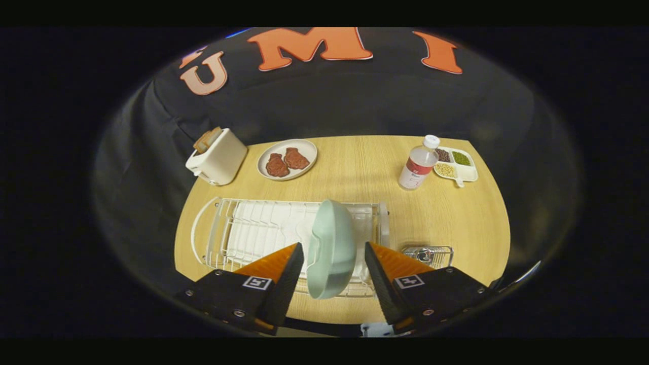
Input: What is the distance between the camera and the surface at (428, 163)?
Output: Looks like 278 millimeters.
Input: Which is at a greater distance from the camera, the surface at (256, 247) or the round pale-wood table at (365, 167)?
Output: The round pale-wood table at (365, 167), it's more distant.
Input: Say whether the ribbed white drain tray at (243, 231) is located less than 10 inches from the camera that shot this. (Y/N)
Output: N
